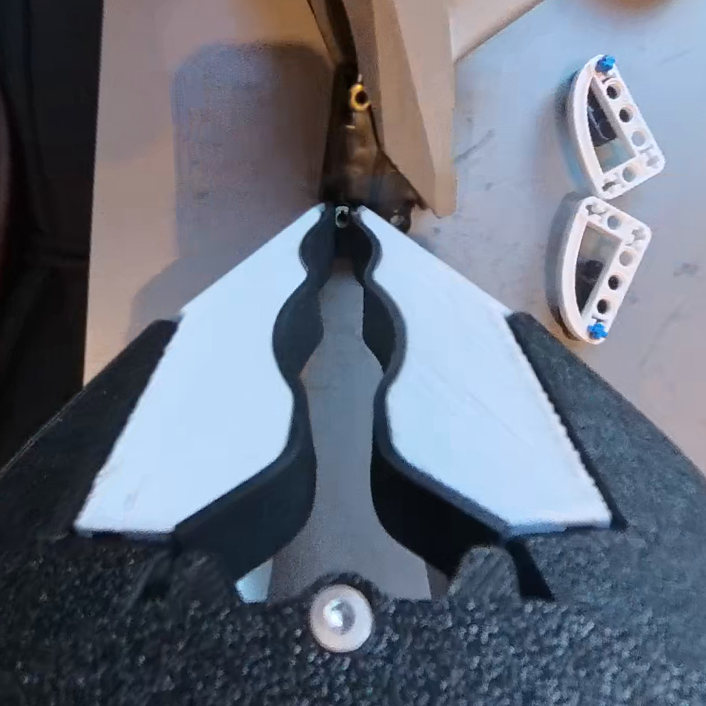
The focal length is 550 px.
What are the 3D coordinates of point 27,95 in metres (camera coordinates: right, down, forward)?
(-0.145, -0.115, 0.225)

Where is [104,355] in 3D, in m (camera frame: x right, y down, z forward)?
(-0.071, -0.001, 0.157)

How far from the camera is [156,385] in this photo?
8.3 cm

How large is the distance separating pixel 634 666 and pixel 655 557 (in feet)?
0.050

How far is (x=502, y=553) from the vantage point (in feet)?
0.214

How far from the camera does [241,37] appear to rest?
0.496 ft

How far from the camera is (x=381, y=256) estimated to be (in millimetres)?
112

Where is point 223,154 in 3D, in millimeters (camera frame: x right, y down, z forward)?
(-39, -60, 155)

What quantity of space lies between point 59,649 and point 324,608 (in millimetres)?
24

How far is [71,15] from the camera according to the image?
22.8 centimetres

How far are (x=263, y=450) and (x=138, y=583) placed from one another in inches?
0.80

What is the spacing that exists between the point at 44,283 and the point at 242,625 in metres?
0.234

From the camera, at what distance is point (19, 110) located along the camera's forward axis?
22.4cm

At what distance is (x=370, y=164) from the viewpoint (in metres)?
0.144

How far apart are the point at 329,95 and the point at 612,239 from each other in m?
0.097

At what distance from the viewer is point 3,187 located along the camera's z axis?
8.26 inches

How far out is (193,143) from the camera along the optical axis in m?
0.153
